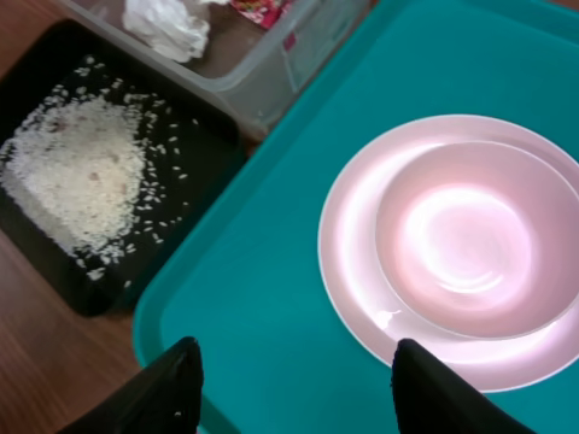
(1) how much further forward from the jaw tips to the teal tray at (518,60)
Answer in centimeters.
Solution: I'd say 26.6 cm.
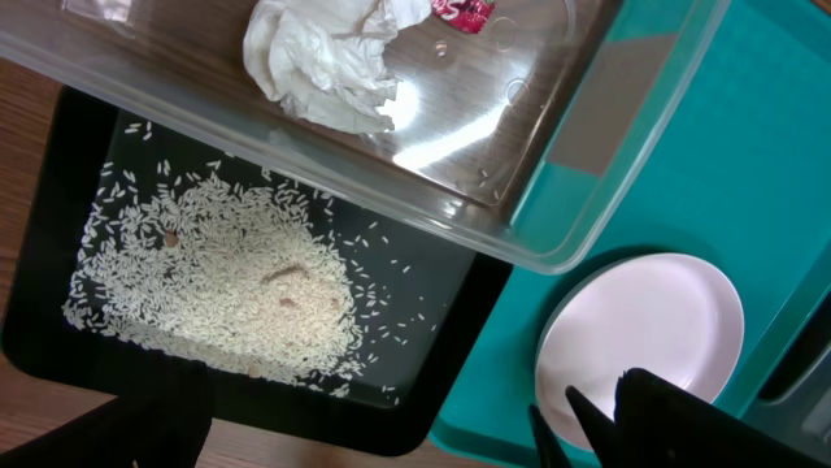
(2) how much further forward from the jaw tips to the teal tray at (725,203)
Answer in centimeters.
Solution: I'd say 24.8 cm.
